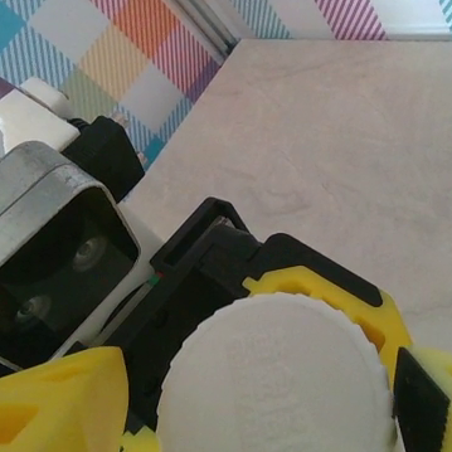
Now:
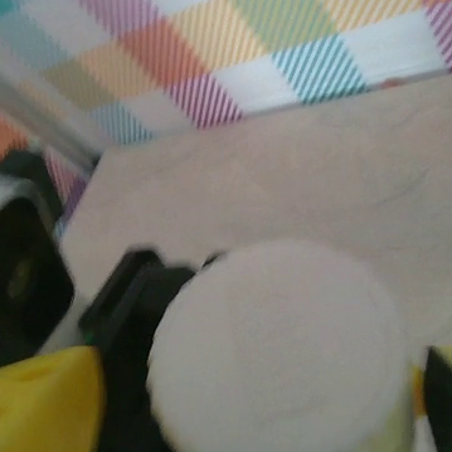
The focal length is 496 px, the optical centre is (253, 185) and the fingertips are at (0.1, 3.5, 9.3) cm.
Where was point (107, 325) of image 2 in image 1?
[169, 277]
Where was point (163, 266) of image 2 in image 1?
[234, 224]
